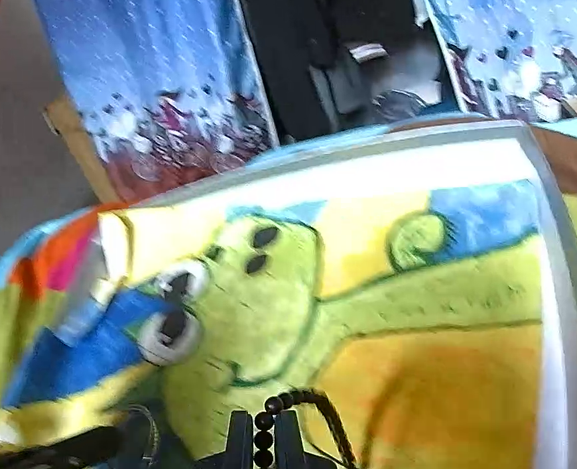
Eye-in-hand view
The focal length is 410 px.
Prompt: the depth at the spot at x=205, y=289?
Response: I'd estimate 0.276 m.

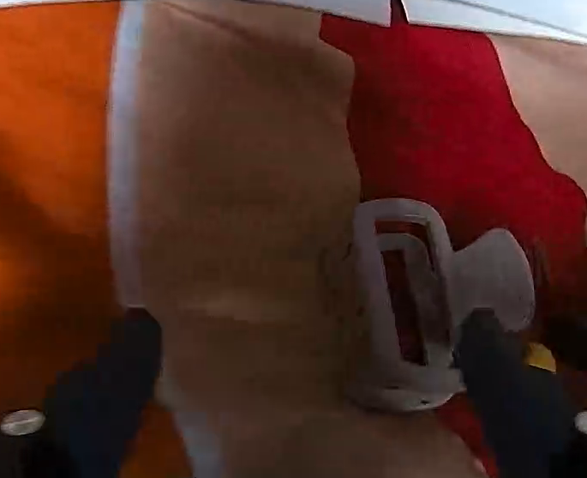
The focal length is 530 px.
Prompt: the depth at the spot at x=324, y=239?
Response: I'd estimate 0.172 m.

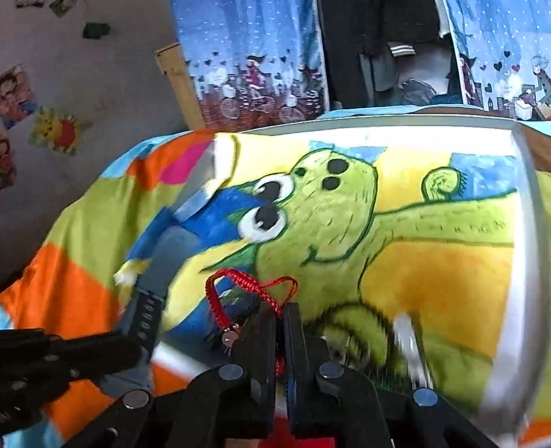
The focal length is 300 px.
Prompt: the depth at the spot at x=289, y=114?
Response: I'd estimate 1.045 m.

